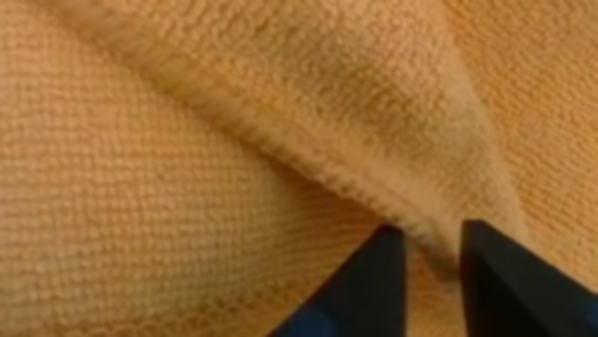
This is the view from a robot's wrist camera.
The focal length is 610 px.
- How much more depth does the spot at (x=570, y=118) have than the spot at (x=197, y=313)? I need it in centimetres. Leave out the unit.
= 2.2
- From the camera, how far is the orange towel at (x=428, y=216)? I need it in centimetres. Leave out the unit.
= 10.5
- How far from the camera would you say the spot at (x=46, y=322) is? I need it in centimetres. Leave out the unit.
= 9.1
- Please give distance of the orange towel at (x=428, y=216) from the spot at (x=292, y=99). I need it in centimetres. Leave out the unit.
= 3.1
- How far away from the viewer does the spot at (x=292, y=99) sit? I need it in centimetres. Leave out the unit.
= 9.8
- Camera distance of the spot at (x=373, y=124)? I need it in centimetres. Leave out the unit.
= 10.1
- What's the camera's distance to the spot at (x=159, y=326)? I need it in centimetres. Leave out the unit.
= 9.8
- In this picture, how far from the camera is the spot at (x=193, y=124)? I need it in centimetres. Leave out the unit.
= 9.9
